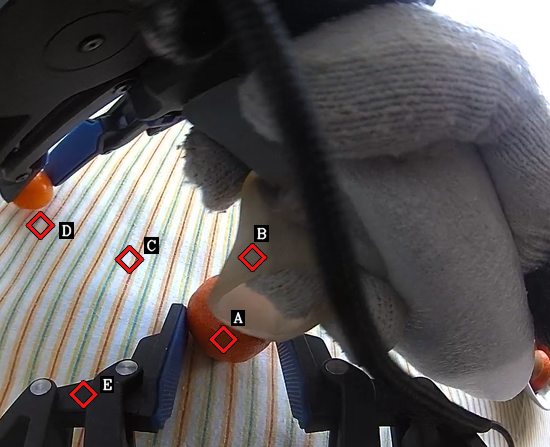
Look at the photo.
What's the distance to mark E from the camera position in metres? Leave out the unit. 0.058
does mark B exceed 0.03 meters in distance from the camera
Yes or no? Yes.
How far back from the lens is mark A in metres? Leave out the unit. 0.100
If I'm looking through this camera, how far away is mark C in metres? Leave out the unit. 0.134
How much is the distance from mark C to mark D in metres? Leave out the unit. 0.057
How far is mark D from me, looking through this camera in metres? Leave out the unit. 0.121
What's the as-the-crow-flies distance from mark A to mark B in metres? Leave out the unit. 0.054
